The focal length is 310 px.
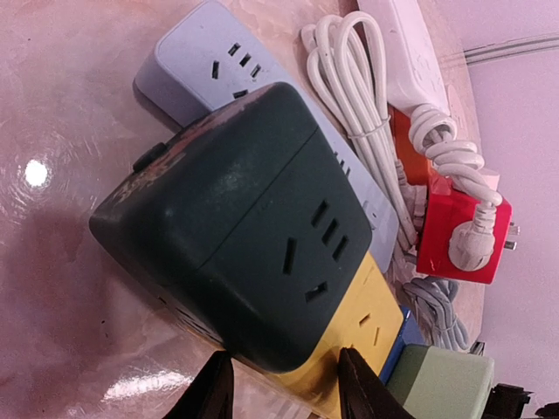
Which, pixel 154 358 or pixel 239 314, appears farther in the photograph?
pixel 154 358

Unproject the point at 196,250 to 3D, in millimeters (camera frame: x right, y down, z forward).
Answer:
(-15, 7, 54)

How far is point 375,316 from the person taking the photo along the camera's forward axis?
110 mm

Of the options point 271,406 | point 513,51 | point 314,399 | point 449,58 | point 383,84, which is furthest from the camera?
point 513,51

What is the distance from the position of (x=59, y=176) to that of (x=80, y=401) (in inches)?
3.39

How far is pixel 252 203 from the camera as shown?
63mm

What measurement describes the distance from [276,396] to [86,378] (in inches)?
4.10

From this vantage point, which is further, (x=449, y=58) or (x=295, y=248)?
(x=449, y=58)

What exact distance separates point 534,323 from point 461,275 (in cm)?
61.7

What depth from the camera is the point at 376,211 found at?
0.173m

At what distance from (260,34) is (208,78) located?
78mm

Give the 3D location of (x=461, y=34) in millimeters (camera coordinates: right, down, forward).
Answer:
(435, -423, 569)

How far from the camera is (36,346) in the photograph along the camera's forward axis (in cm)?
7.8

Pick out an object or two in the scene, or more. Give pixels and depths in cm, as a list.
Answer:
- red cube [434,244]: 18.8 cm

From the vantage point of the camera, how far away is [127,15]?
0.341 feet

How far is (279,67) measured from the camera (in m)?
0.123

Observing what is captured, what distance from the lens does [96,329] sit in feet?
0.312

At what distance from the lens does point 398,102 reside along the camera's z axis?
0.189m
